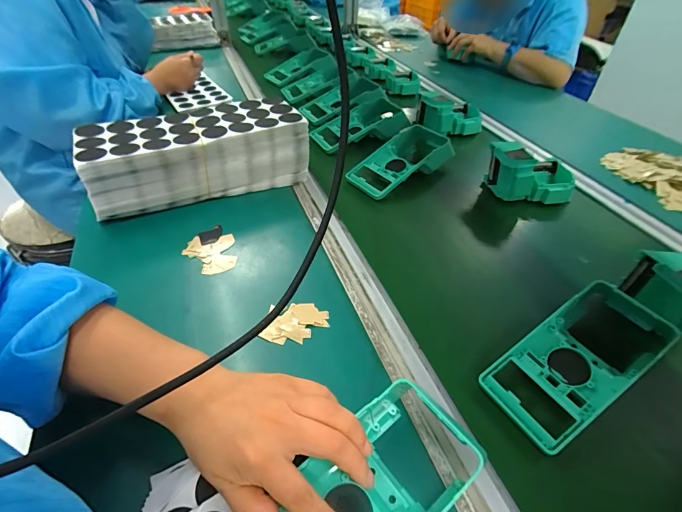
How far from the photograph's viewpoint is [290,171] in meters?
0.568

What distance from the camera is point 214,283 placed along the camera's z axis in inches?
16.64

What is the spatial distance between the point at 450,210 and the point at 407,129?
206mm

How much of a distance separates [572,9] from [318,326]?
102.1 cm

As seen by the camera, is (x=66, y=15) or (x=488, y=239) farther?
(x=66, y=15)

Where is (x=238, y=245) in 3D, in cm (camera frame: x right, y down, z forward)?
(-13.5, -1.3, 47.0)

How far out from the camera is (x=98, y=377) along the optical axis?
0.835 ft

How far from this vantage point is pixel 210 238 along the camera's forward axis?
478 mm

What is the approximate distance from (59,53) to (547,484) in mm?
881

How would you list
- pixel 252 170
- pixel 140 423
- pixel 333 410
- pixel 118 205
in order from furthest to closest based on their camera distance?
pixel 252 170, pixel 118 205, pixel 140 423, pixel 333 410

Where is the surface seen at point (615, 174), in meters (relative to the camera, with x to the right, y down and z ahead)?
(0.473, -0.140, 0.619)

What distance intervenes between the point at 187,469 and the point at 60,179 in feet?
2.322

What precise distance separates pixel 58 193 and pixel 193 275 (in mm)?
529

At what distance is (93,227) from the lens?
0.795 m

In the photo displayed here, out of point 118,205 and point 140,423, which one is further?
point 118,205

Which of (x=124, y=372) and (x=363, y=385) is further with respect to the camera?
(x=363, y=385)

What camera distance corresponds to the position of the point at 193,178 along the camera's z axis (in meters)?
0.502

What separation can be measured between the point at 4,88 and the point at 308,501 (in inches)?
29.50

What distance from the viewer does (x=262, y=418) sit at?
23.8cm

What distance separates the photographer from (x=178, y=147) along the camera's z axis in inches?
18.58

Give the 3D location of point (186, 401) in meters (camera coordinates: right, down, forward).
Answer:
(-0.107, 0.101, 0.249)

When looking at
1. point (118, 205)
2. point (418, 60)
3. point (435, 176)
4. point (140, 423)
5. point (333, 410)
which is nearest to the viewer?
point (333, 410)

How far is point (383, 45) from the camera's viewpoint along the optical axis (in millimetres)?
1210
